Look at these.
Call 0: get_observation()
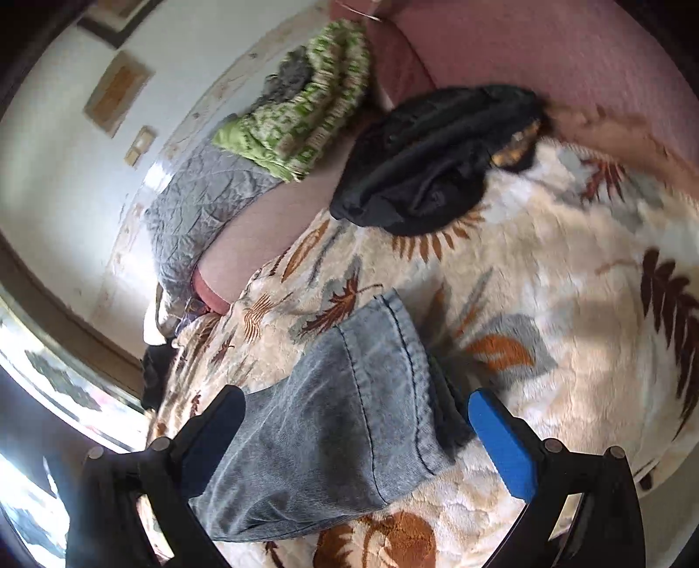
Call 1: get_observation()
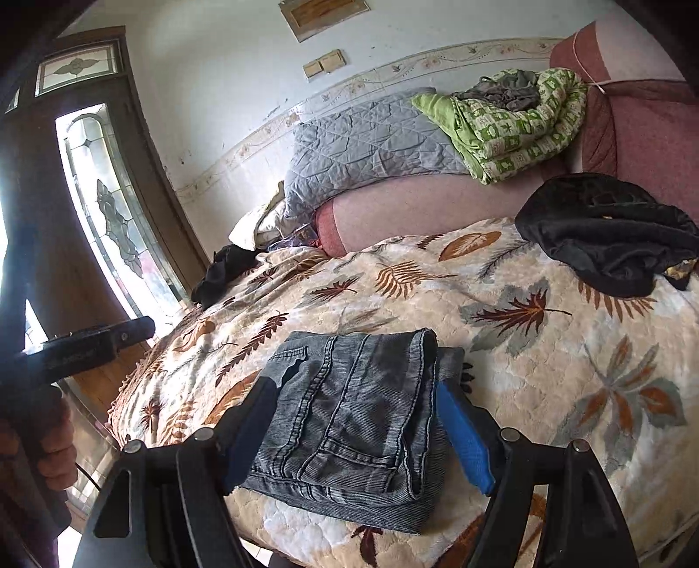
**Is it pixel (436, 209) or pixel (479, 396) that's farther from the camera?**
Pixel (436, 209)

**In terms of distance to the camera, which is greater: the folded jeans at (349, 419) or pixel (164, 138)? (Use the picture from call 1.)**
Pixel (164, 138)

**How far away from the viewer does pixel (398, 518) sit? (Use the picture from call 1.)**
Around 0.148 m

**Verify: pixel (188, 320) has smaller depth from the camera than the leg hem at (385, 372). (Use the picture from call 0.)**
No

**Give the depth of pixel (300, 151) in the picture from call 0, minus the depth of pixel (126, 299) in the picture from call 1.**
-0.392 m

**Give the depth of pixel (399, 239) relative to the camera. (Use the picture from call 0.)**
Around 0.341 m

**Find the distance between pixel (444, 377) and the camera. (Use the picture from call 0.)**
Around 0.175 m

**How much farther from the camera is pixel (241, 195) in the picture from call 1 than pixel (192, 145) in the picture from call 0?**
0.444 m

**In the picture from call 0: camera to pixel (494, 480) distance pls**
Around 0.120 m

